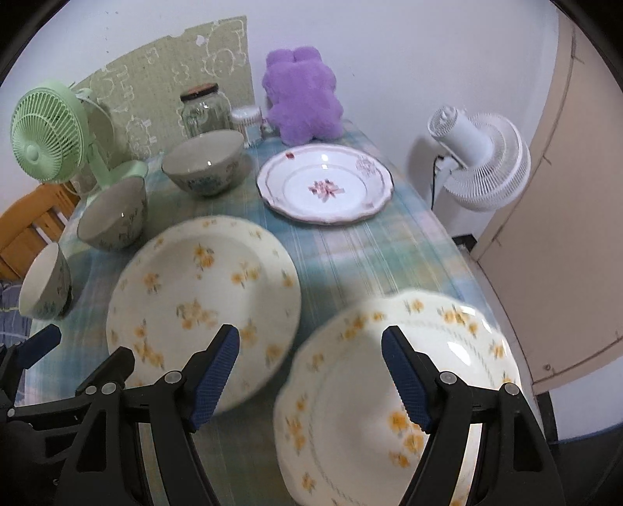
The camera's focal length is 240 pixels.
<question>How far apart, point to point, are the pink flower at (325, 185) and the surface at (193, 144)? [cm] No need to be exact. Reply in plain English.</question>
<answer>~22 cm</answer>
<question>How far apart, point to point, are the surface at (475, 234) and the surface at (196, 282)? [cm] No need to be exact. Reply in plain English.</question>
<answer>~137 cm</answer>
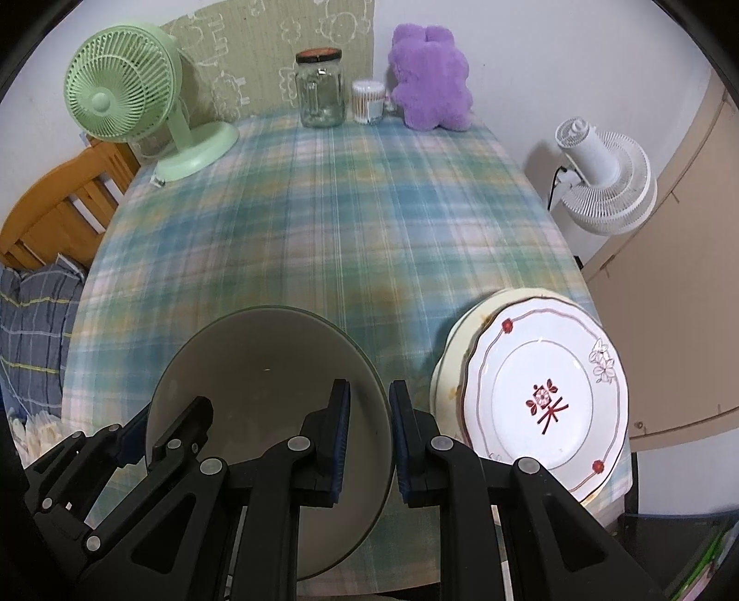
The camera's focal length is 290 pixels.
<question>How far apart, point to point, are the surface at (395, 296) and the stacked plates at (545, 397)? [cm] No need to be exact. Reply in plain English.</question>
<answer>~17 cm</answer>
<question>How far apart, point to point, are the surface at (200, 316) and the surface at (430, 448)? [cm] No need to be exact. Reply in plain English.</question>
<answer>~27 cm</answer>
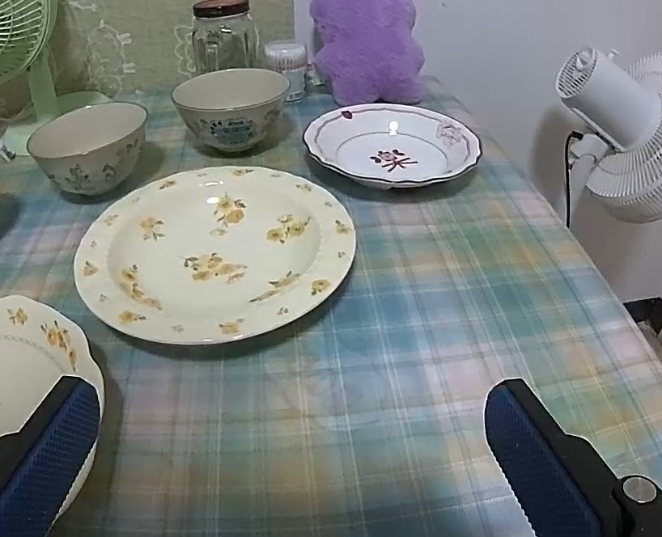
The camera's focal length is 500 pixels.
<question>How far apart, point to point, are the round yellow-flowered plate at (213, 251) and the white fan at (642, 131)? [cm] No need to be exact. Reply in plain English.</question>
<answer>~64 cm</answer>
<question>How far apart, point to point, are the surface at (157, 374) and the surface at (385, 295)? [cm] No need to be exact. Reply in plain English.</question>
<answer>~17 cm</answer>
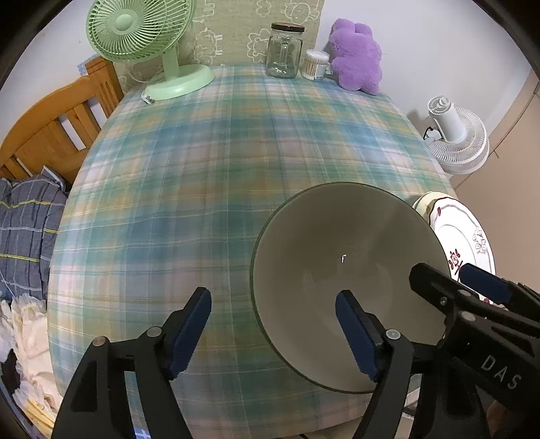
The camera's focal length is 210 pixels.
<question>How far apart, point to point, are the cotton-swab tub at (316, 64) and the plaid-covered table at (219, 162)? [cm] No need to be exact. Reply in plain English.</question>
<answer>~36 cm</answer>
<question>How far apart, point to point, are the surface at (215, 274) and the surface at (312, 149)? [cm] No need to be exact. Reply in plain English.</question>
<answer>~22 cm</answer>
